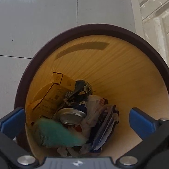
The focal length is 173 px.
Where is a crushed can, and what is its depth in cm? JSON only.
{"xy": [72, 114], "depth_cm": 33.7}
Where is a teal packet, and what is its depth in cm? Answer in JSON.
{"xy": [57, 134], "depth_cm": 29.9}
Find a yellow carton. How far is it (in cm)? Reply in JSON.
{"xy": [50, 97], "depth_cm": 33.8}
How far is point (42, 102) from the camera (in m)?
0.331
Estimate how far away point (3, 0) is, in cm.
47.1
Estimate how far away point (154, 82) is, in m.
0.273
